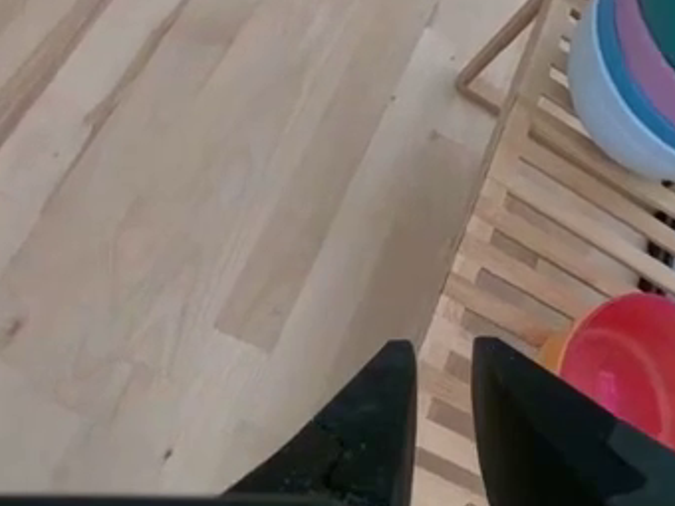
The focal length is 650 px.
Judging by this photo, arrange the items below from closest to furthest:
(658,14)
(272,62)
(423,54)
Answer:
(658,14)
(272,62)
(423,54)

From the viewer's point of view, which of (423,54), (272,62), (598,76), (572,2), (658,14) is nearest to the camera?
(658,14)

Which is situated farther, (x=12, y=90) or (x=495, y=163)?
(x=12, y=90)

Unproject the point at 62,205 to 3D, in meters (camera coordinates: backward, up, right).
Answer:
(-0.466, 0.034, -0.194)

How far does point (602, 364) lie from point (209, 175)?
0.316 metres

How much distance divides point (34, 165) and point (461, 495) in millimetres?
362

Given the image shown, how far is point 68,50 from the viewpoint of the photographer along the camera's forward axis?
49.7 cm

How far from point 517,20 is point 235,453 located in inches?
15.74

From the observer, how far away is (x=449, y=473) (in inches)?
12.92

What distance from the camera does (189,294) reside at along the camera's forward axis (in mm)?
478

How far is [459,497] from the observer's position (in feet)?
1.072

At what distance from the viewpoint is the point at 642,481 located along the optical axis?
0.191 feet

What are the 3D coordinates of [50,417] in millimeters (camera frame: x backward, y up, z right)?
(-428, -107, -186)

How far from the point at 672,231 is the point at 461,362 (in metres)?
0.189

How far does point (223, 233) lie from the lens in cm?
49.7

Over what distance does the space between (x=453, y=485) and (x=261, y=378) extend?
19.2cm

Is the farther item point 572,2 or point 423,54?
point 423,54

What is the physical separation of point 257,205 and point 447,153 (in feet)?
0.610

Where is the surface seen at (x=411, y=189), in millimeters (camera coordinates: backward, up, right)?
(-561, 55, 66)

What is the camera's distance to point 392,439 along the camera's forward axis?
6.9cm

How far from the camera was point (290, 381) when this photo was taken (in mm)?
484

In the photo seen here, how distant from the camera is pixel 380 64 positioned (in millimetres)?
585
